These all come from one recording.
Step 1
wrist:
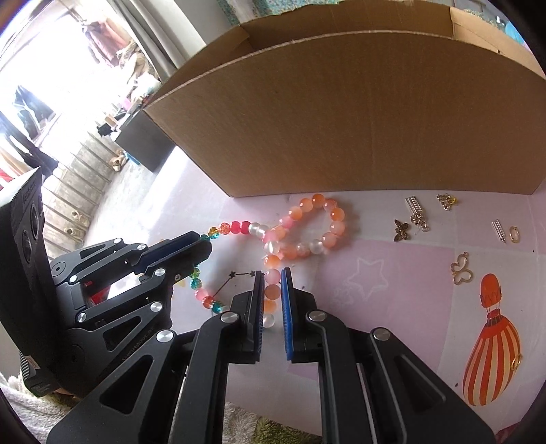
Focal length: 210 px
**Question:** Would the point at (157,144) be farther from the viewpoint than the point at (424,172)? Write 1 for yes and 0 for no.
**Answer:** 1

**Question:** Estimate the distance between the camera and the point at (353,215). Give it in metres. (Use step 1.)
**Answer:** approximately 0.14 m

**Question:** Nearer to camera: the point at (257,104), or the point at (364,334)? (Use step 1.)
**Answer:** the point at (364,334)

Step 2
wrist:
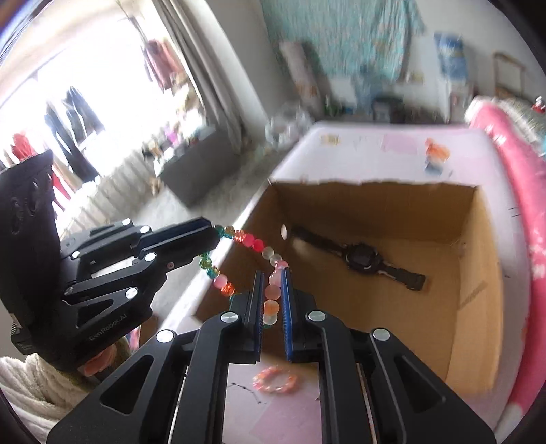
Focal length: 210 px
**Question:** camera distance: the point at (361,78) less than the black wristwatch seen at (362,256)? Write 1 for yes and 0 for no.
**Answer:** 0

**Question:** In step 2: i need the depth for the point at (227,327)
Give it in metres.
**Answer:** approximately 0.07 m

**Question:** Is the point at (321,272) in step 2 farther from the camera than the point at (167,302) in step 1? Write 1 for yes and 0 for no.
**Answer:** 1

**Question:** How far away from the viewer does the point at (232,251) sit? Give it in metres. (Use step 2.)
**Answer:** approximately 0.25 m

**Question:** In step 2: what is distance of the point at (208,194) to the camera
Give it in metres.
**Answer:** approximately 1.56 m

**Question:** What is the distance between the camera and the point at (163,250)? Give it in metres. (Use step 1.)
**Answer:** approximately 0.14 m

